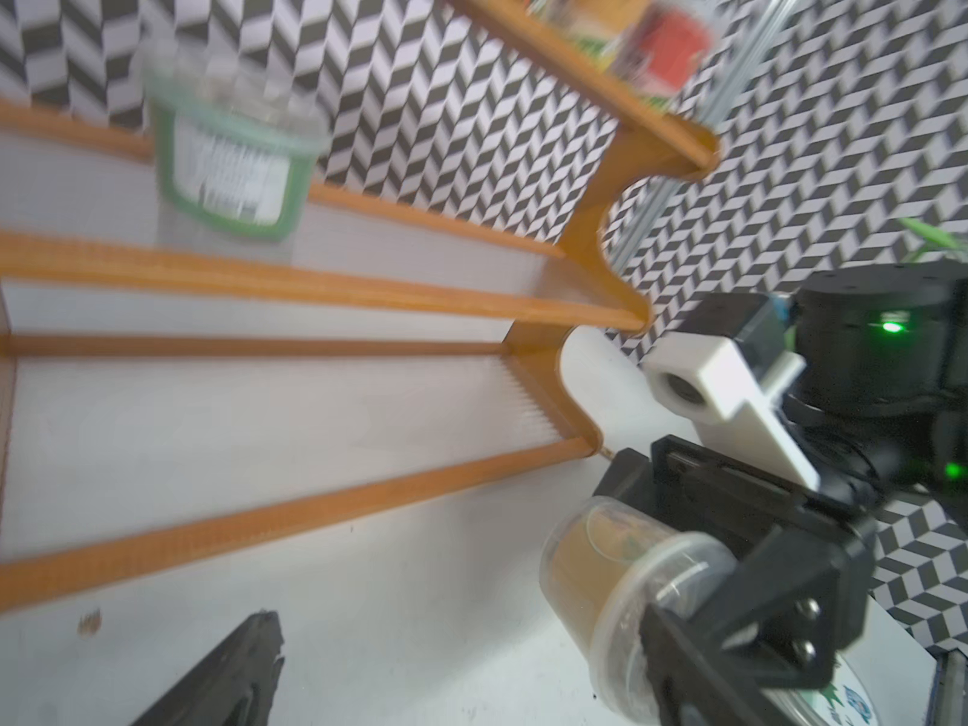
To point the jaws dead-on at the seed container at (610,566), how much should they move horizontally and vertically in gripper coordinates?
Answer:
You'd move 7.1 cm to the right and 4.8 cm down.
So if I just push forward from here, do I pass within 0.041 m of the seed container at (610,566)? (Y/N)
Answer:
N
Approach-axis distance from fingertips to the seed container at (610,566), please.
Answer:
The seed container at (610,566) is 5.3 cm ahead.
